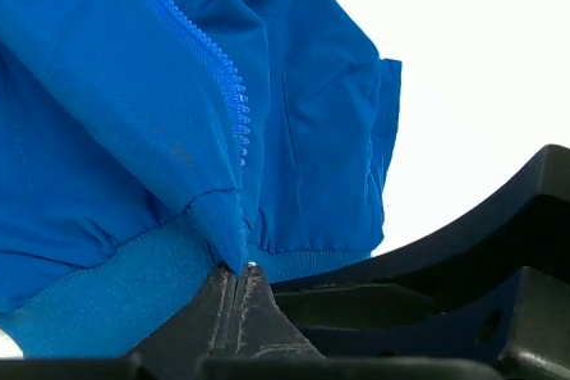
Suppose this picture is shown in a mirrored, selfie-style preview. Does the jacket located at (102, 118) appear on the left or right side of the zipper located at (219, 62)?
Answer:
right
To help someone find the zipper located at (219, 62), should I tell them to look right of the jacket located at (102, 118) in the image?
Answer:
yes
